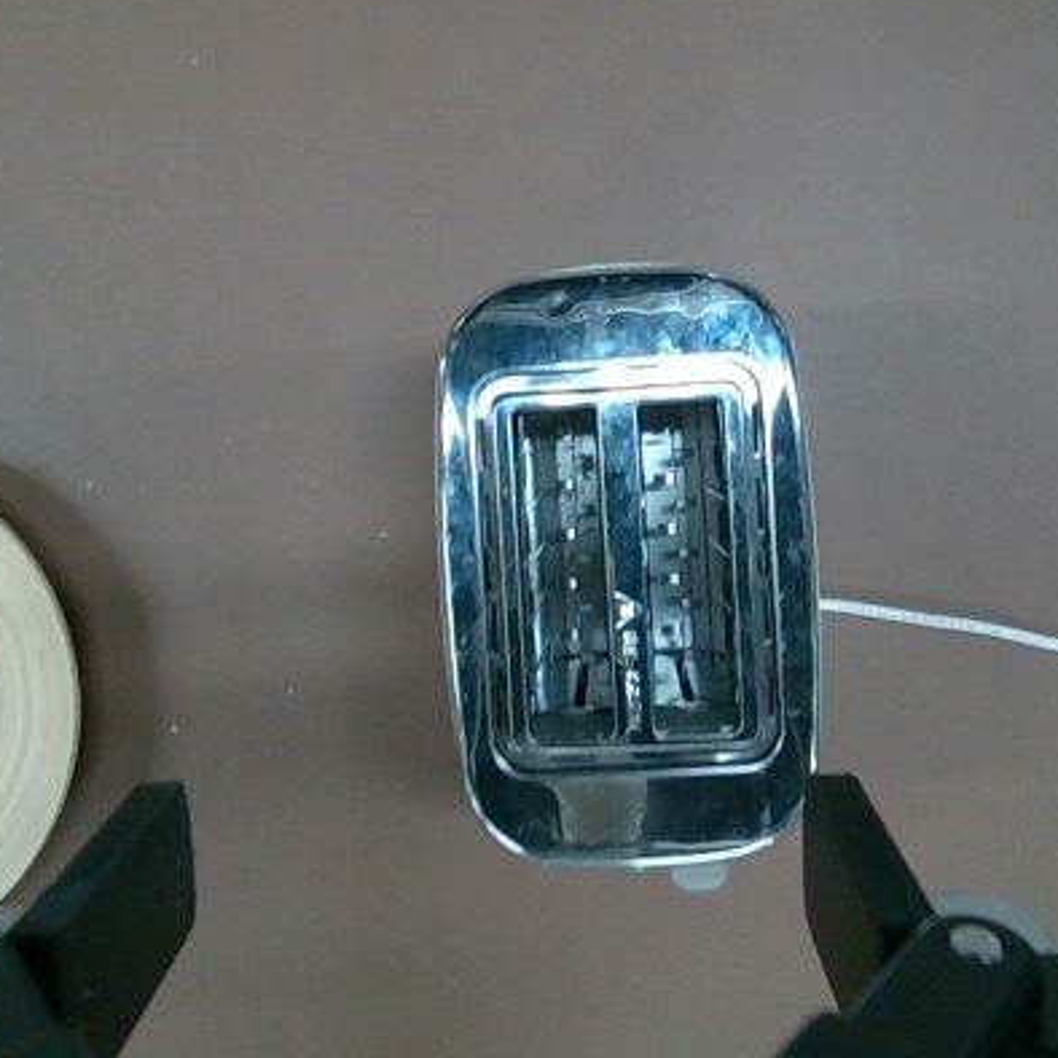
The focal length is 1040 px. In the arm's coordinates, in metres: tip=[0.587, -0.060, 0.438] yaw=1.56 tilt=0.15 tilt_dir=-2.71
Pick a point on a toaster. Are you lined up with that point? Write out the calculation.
Toaster: pixel (629, 559)
Where the gripper would land: (581, 571)
Offset right in the picture ≈ 0.021 m
Offset up in the picture ≈ 0.006 m
Picture right, in the arm's axes = (cos(yaw), sin(yaw)) = (cos(1.56), sin(1.56)) = (0.011, 1.000)
Picture up, in the arm's axes = (-sin(yaw), cos(yaw)) = (-1.000, 0.011)
Move = offset right × picture right + offset up × picture up = 0.021 × (0.011, 1.000) + 0.006 × (-1.000, 0.011) = (-0.006, 0.021) m
Goal = tip + move = (0.587, -0.060) + (-0.006, 0.021) = (0.581, -0.039) m
Distance to move = √((-0.006)² + 0.021²) = 0.022 m
Lined up (within 0.02 m)? 0.022 ≥ 0.02, so no
